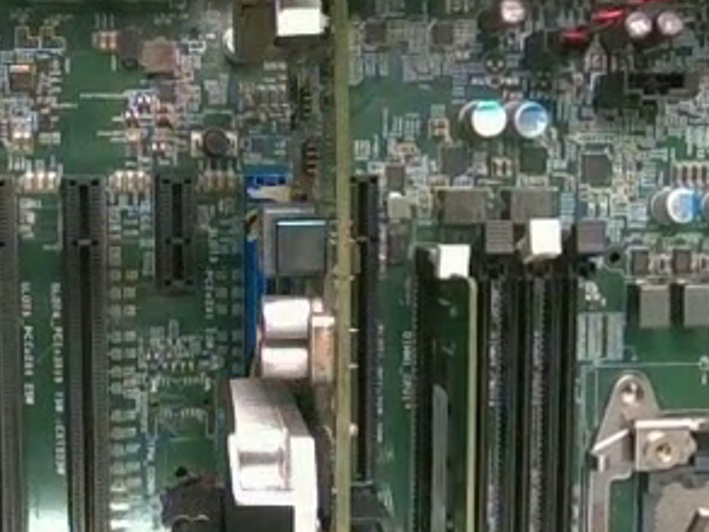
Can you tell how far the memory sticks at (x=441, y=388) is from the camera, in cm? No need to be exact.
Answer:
22 centimeters.
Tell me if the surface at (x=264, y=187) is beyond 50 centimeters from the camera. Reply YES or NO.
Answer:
NO.
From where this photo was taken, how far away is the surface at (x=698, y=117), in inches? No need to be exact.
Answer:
9 inches.
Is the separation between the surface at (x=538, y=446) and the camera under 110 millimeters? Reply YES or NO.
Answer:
NO.
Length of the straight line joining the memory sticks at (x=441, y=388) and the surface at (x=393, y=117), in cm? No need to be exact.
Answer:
6 centimeters.
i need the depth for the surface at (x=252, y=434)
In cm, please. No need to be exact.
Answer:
14 centimeters.
